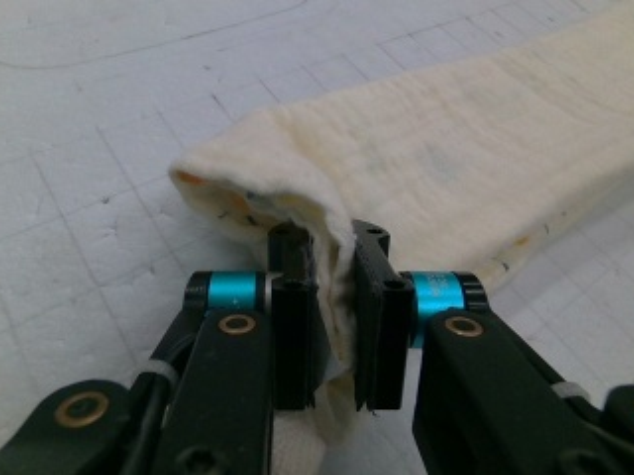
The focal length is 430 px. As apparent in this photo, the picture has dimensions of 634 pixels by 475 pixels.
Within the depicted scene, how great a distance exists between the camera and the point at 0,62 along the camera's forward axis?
13.2 centimetres

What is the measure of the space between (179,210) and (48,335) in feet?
0.146

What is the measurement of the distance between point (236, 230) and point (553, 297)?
0.096m

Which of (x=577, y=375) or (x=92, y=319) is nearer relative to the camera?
(x=92, y=319)

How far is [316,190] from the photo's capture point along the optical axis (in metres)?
0.088

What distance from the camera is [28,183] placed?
0.366 ft

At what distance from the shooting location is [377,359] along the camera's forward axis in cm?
7.8

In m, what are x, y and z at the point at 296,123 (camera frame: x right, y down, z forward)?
(-0.006, -0.029, 0.110)

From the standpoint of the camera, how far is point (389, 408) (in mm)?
80

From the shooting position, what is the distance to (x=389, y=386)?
0.079 m

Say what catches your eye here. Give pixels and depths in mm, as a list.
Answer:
- fabric (458, 149): 121 mm

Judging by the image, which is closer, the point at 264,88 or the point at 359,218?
the point at 359,218

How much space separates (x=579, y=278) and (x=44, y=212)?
0.512 ft

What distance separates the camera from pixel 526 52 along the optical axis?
0.171m

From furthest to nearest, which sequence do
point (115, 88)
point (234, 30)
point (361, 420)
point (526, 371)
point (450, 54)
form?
1. point (450, 54)
2. point (234, 30)
3. point (115, 88)
4. point (361, 420)
5. point (526, 371)

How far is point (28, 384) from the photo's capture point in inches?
3.42

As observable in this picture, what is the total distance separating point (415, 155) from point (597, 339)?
0.074 meters

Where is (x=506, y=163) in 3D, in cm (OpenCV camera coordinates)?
(5.1, -2.0, 12.0)
